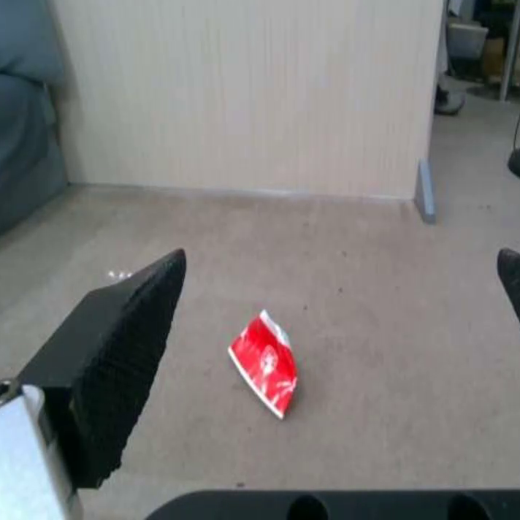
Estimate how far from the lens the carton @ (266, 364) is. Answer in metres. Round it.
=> 0.60 m
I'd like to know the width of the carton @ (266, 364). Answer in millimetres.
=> 86 mm
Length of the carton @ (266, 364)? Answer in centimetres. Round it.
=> 13 cm
